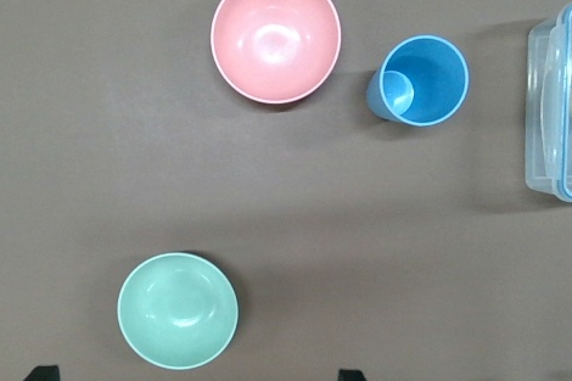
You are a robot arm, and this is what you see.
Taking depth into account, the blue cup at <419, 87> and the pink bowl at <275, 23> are 17.6 cm apart.
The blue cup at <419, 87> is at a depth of 52.4 cm.
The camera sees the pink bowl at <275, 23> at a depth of 52.6 cm.
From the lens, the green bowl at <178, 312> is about 57.6 cm away.
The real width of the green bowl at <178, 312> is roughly 13.9 cm.
